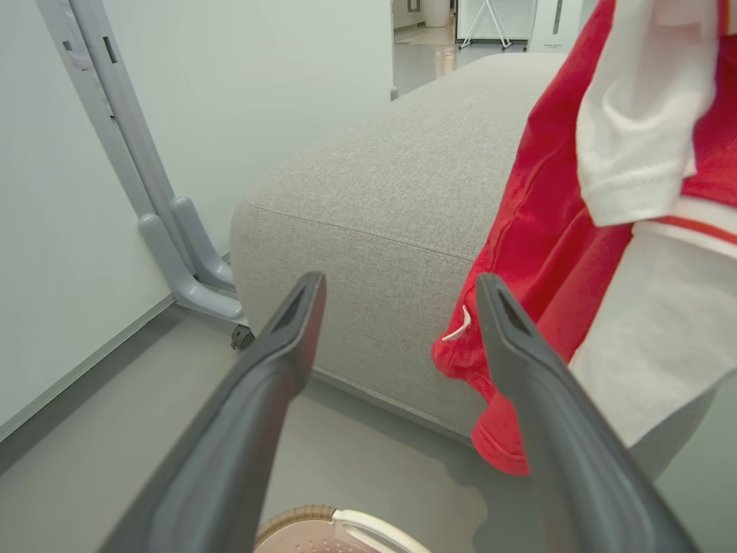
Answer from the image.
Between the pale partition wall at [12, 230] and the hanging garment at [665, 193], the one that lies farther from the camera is the pale partition wall.
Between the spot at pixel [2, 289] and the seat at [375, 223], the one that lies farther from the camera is the spot at pixel [2, 289].
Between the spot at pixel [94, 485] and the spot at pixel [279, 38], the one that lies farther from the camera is the spot at pixel [279, 38].
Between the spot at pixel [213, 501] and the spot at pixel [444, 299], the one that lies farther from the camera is the spot at pixel [444, 299].
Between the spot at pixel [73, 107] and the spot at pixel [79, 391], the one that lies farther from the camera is the spot at pixel [79, 391].
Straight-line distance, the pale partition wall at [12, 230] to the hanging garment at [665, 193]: 66.4 cm.
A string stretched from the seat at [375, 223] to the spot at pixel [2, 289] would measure 49.6 cm.
